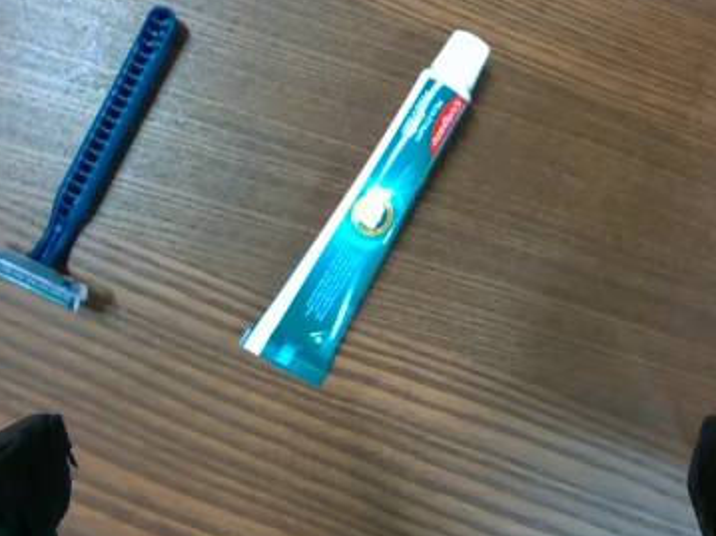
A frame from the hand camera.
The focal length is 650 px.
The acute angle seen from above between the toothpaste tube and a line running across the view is 58 degrees.
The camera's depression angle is 84 degrees.
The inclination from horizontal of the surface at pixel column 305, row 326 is 14 degrees.
